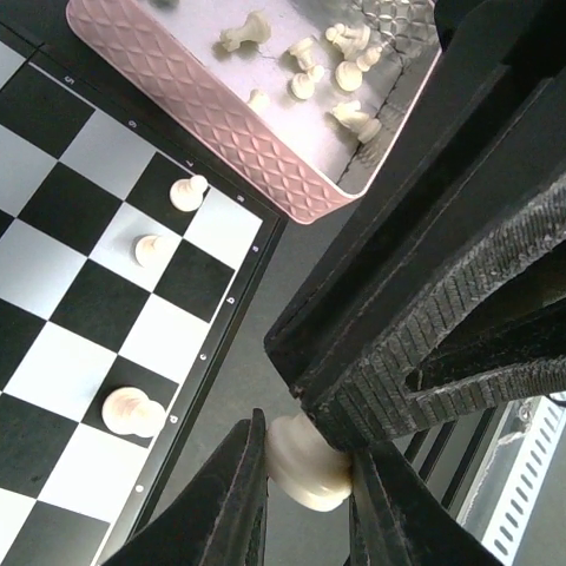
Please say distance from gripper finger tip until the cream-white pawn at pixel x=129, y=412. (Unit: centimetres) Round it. 12 cm
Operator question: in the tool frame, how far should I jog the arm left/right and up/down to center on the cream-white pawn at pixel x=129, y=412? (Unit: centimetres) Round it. left by 7 cm, down by 6 cm
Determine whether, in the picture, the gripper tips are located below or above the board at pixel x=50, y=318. below
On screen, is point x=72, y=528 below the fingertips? yes
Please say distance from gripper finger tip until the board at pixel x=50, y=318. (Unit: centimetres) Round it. 15 cm
